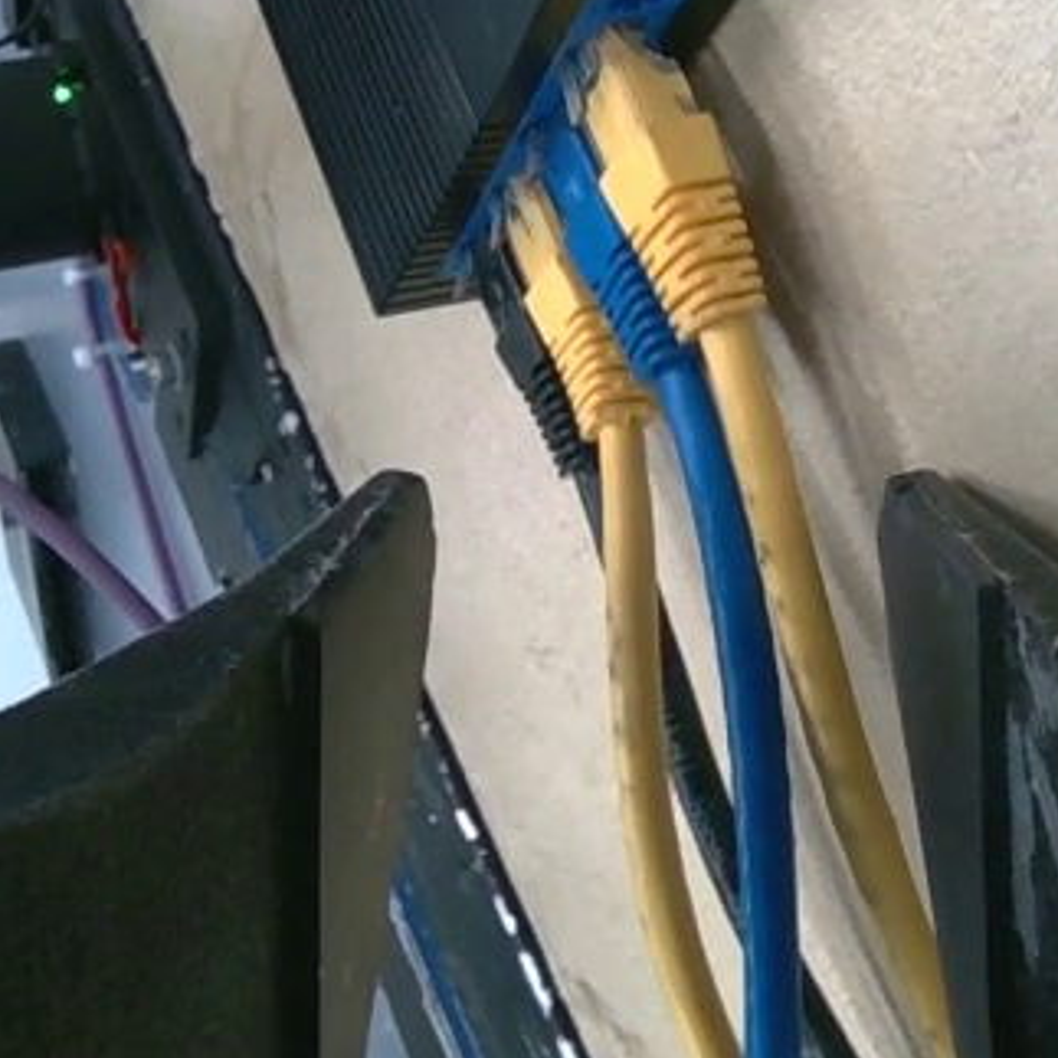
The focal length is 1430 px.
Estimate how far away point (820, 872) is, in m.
0.187
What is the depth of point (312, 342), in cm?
33.2
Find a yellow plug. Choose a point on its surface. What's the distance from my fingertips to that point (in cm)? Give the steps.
Where the fingertips would meet: pixel (656, 599), depth ≈ 14.8 cm
Yellow plug: pixel (653, 132), depth ≈ 15.1 cm
Ahead = object depth − fingertip depth = 15.1 − 14.8 = 0.3 cm
Right of the fingertips ≈ 0.0 cm
Down from the fingertips ≈ -4.9 cm
Straight-line distance = √(ahead² + right² + down²) = √(0.3² + 0.0² + (-4.9)²) = 4.9 cm
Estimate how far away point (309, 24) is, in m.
0.201
